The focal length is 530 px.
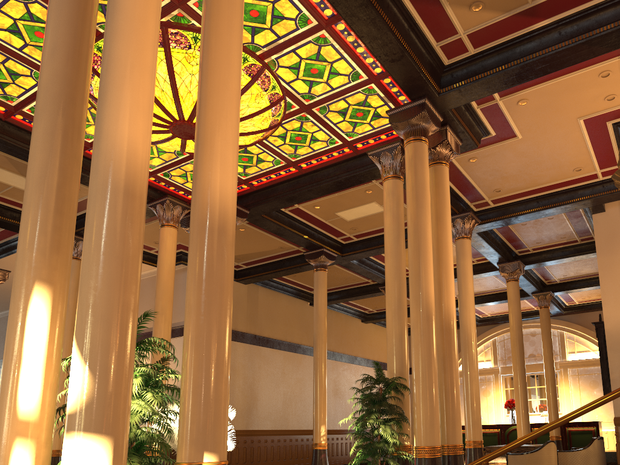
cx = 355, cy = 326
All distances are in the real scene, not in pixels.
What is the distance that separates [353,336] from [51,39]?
1849cm

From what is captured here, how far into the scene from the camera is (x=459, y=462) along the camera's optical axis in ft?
24.8

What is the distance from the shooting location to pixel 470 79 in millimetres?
7407

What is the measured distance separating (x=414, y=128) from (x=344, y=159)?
2249mm

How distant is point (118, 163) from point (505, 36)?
18.9 ft

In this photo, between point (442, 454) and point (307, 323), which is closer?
point (442, 454)

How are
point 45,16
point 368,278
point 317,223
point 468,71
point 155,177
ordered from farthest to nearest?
point 368,278 > point 317,223 > point 155,177 > point 468,71 > point 45,16

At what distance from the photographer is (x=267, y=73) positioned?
738 cm

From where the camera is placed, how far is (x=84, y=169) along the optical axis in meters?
9.65

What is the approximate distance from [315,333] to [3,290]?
40.6ft

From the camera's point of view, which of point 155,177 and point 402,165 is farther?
point 155,177

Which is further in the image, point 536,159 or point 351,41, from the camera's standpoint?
point 536,159

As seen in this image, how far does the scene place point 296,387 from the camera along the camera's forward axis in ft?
60.6

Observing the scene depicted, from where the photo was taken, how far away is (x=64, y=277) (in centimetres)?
377

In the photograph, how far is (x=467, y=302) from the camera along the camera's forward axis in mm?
11474

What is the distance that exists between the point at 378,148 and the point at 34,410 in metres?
7.02

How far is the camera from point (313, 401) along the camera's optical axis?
1321cm

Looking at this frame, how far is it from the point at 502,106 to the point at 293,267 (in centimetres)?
824

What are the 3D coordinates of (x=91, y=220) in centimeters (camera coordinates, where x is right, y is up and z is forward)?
(-161, 65, 325)

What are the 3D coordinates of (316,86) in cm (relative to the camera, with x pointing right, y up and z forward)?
(-57, 357, 783)

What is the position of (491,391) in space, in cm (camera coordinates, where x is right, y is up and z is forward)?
(638, -294, 2375)

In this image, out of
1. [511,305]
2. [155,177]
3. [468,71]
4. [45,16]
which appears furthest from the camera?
[511,305]

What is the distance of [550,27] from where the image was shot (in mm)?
6767
